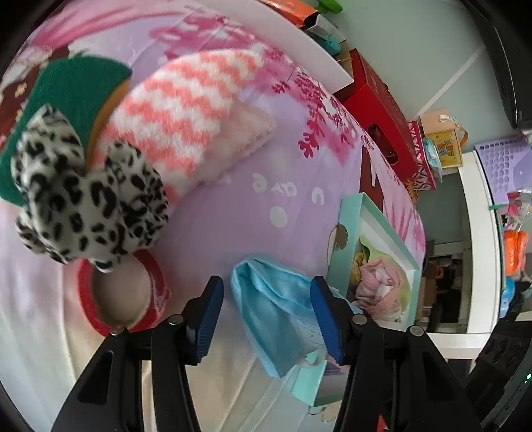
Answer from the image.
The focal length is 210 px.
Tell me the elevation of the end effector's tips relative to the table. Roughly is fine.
Roughly 2 centimetres
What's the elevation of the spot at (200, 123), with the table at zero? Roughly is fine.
Roughly 4 centimetres
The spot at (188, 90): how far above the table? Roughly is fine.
Roughly 4 centimetres
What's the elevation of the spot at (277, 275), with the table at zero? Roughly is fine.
Roughly 3 centimetres
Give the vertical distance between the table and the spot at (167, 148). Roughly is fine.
Roughly 3 centimetres
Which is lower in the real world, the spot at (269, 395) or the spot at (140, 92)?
The spot at (269, 395)
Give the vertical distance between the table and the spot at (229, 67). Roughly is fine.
Roughly 5 centimetres
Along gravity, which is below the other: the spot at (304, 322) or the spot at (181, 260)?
The spot at (181, 260)
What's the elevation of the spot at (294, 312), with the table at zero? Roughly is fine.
Roughly 4 centimetres
